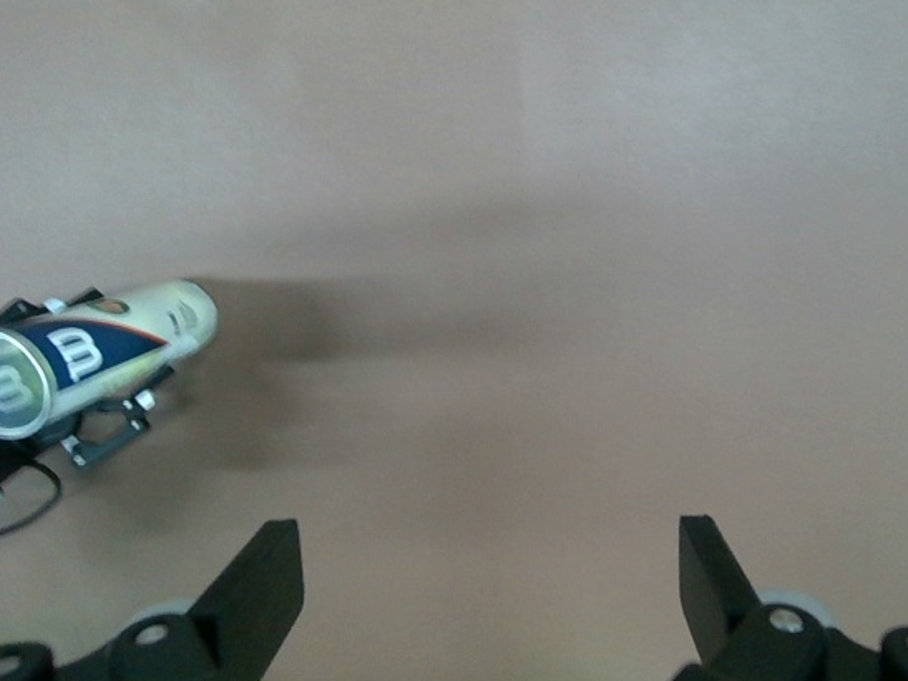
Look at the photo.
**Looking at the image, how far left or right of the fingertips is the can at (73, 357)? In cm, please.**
31.4 cm to the left.

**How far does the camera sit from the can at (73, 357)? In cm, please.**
45.3 cm.

